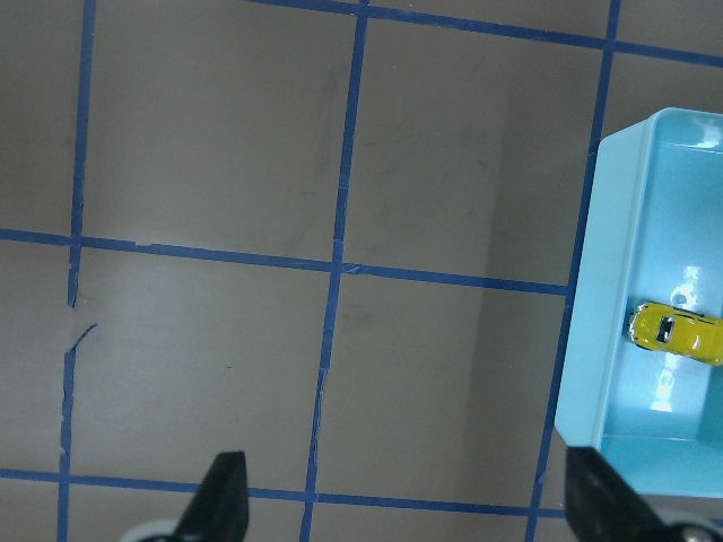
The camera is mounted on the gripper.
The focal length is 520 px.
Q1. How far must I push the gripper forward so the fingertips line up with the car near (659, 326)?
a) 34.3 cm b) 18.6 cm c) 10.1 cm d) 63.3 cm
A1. a

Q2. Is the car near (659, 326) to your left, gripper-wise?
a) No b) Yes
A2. a

